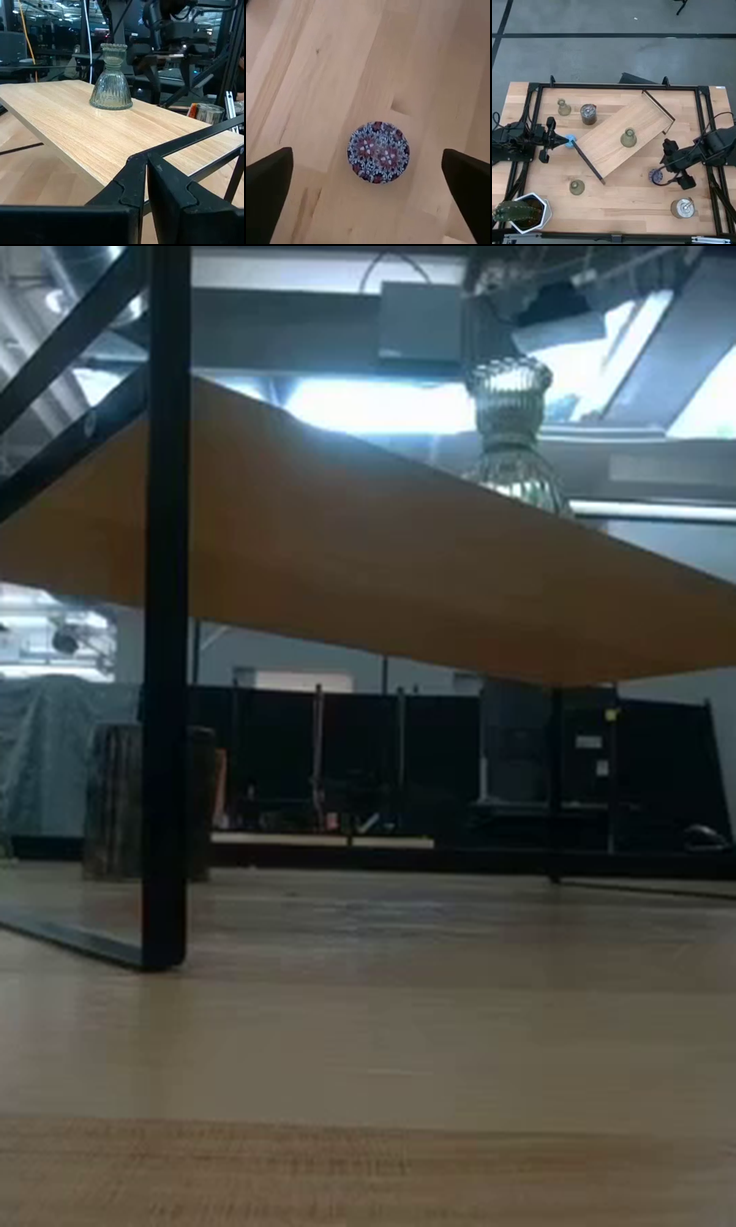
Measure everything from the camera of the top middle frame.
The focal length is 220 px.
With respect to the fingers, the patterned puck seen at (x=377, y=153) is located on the right.
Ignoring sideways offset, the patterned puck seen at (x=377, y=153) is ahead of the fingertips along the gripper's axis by 9.6 centimetres.
